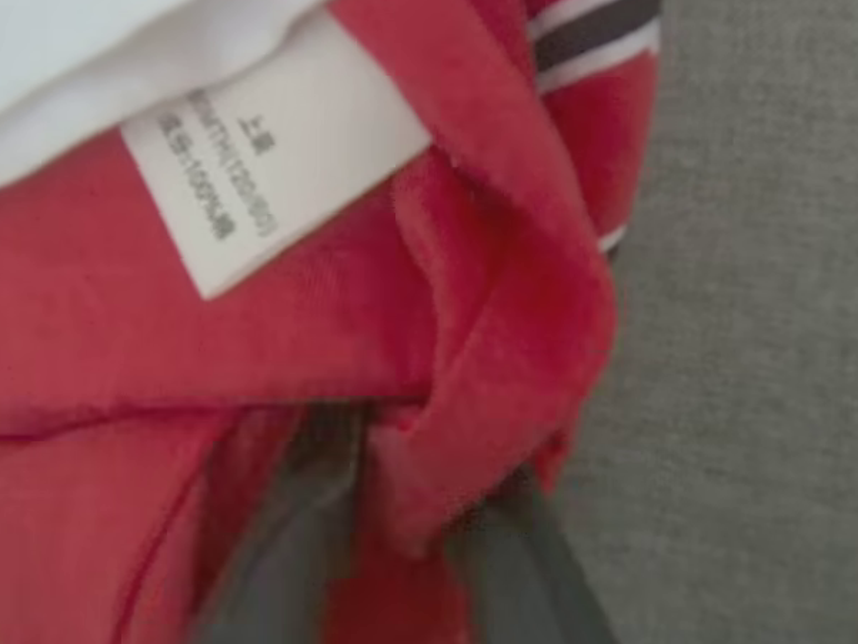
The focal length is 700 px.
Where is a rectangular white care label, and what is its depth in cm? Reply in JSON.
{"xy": [259, 153], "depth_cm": 8.0}
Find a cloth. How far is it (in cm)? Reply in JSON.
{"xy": [4, 317], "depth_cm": 9.0}
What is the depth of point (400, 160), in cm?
7.5
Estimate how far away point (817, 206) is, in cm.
9.0
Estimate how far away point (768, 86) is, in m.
0.09
